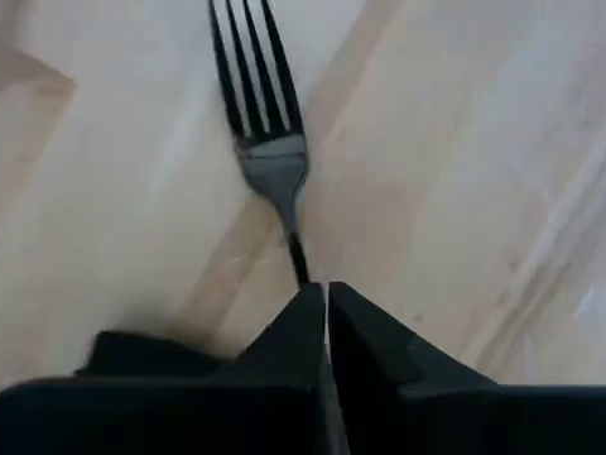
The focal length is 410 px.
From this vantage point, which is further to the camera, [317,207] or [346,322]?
[317,207]

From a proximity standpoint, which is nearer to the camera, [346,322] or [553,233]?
[346,322]

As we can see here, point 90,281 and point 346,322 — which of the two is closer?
point 346,322

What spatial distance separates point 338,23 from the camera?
14.2 centimetres

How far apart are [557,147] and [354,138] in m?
0.074

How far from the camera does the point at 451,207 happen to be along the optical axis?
0.150 meters

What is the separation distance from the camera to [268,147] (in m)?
0.142

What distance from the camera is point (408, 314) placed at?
0.154 metres

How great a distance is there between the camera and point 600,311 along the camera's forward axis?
157 millimetres

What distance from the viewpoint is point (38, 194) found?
143mm

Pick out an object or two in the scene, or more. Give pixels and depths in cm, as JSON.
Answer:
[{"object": "fork", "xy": [261, 115], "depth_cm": 14.1}]

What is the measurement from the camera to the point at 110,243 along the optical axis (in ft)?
0.479

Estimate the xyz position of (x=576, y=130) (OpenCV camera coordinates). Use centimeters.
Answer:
(9.8, -3.5, 14.9)

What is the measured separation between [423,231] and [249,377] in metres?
0.109

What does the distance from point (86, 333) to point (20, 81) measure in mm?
93

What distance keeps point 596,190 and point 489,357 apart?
0.073 m

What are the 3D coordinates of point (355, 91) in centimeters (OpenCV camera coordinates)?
(1.8, -4.8, 14.4)

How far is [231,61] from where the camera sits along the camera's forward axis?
0.140 metres
